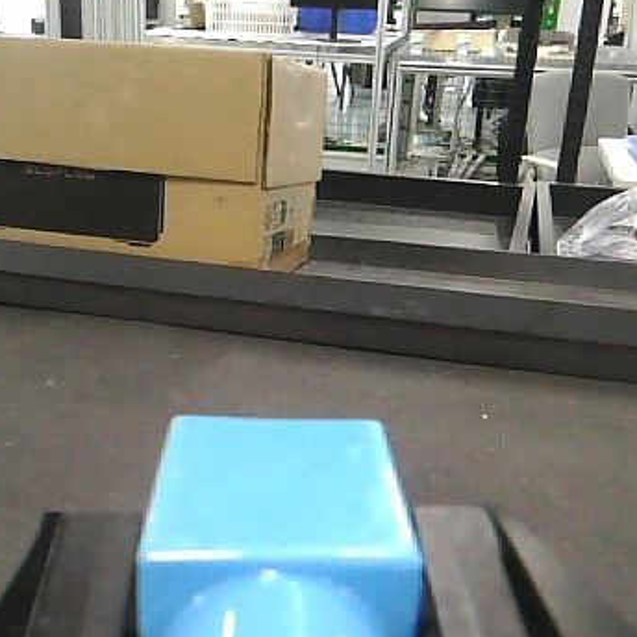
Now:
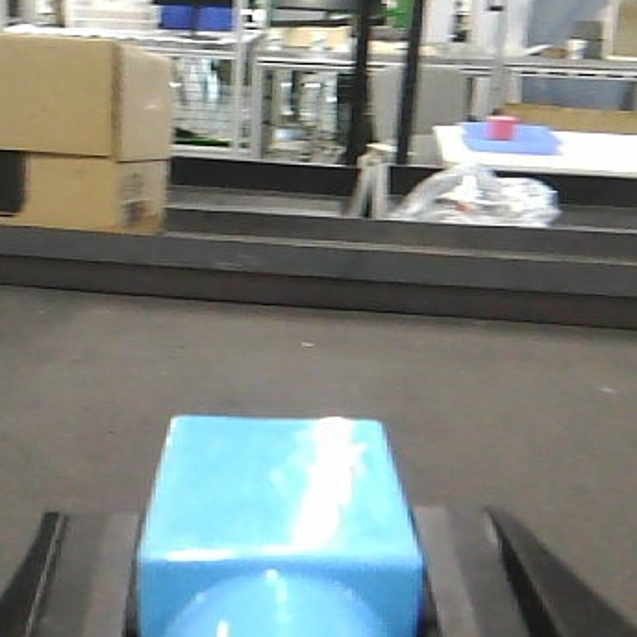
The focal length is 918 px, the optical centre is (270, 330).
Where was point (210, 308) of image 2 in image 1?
[362, 359]
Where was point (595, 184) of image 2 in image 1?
out of view
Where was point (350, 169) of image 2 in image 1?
[510, 188]
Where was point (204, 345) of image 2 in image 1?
[359, 408]
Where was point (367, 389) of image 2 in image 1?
[562, 482]
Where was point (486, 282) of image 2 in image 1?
out of view
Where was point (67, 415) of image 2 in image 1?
hidden
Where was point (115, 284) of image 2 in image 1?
[256, 325]
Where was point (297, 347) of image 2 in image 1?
[469, 417]
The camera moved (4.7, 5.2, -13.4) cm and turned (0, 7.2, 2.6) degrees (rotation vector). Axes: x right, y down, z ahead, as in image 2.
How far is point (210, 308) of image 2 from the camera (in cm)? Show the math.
In image 1: (362, 359)
Lens distortion: small
With the camera's turn undone = (362, 359) rotated by (0, -7.2, -2.6) degrees = (248, 357)
Shift in y = 357 − 308 = 49 px
Pixels from centre = 357 − 330 = 27 px
Depth = (focal length × move down − pixels from centre × move ahead) ÷ shift = (918 × 5.2 − 27 × (-13.4)) ÷ 49 = (4773.6 − (-361.8)) ÷ 49 = 5135.4 ÷ 49 = 104.8 cm
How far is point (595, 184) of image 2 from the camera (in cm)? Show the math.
In image 1: out of view, so can't triangulate
Depth ≈ 190.4 cm
